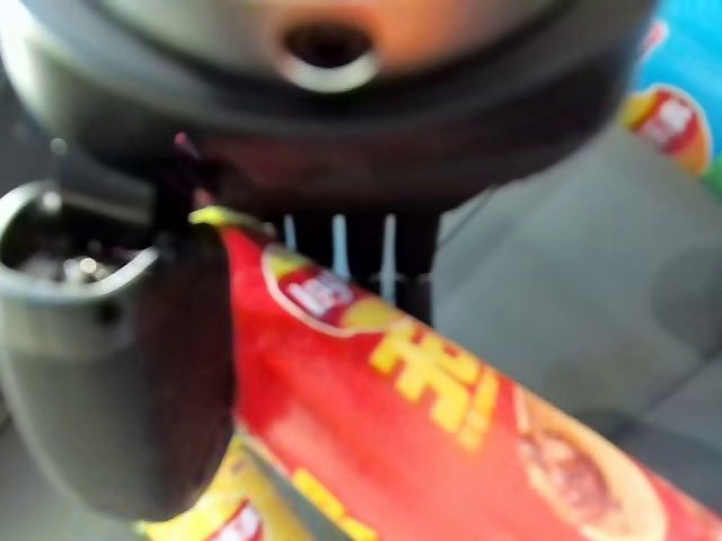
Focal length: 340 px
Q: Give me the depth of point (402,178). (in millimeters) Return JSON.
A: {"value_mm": 61}
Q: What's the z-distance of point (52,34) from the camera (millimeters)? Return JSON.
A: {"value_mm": 41}
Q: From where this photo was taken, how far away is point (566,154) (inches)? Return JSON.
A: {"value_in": 2.5}
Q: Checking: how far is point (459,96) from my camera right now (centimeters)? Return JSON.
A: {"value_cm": 4.6}
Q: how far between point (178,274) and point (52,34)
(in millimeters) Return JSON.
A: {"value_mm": 33}
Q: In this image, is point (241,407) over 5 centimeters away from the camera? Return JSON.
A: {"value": true}
